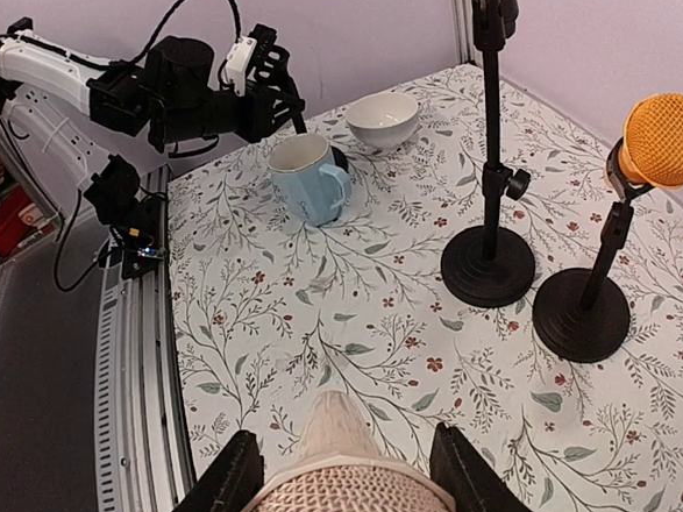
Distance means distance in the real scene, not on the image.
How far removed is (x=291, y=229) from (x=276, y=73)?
0.714 feet

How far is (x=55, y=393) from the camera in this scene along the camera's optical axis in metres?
0.460

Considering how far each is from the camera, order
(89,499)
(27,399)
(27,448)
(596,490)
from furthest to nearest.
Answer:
(27,399) > (27,448) > (89,499) > (596,490)

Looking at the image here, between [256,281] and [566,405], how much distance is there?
394 mm

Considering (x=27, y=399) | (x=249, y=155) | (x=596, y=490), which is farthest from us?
(x=249, y=155)

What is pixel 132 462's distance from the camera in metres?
0.374

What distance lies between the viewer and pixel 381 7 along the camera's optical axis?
0.710 m

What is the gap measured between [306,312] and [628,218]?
0.350m

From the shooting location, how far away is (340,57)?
2.510 feet

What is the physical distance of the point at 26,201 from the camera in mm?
765

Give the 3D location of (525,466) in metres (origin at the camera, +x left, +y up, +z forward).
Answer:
(-0.163, -0.188, 0.295)

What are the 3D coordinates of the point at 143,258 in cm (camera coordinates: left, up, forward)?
(31.8, -0.6, 58.5)

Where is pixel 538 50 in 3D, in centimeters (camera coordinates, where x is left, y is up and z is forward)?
(-36.2, 37.5, 60.1)

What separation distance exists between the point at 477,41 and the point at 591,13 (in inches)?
15.73

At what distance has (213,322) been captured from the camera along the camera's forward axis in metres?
0.484

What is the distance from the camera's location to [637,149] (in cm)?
15.4

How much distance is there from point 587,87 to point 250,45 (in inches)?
20.82

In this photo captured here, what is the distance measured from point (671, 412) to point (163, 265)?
687 mm

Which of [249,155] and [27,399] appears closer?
[27,399]

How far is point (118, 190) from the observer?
1.756 feet

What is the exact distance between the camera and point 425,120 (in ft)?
2.189

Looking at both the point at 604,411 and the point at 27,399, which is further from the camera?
the point at 27,399
